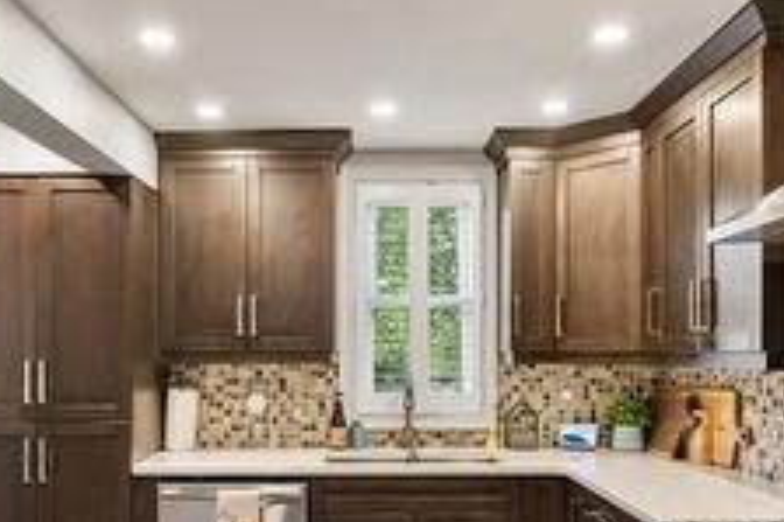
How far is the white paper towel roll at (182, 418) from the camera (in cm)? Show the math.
Endpoints: (184, 386), (180, 451)
Physical size ~ 32.2 cm
Size in pixels = sqrt((184 - 180)**2 + (451 - 386)**2) = 65 px
Focal length ~ 850 px
Distance = focal length * physical size / size in pixels = 850 * 32.2 / 65 = 421.1 cm
